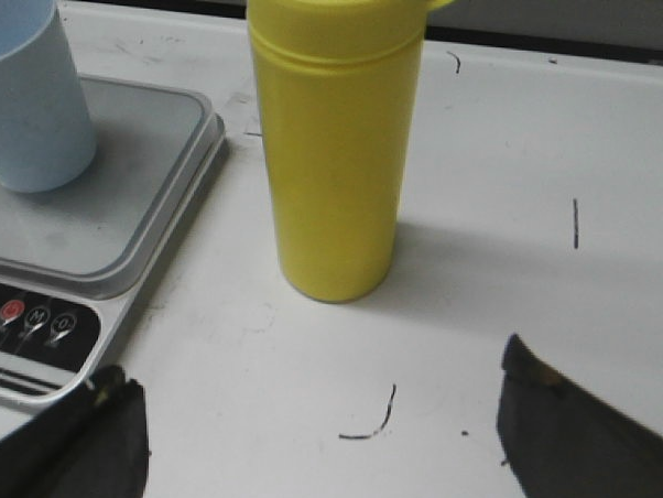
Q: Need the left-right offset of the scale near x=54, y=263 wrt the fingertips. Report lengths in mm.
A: 128 mm left
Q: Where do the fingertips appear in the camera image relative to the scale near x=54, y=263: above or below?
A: below
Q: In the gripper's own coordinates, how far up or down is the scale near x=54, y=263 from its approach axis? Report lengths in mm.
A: 29 mm down
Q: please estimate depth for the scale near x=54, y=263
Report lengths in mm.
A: 267 mm
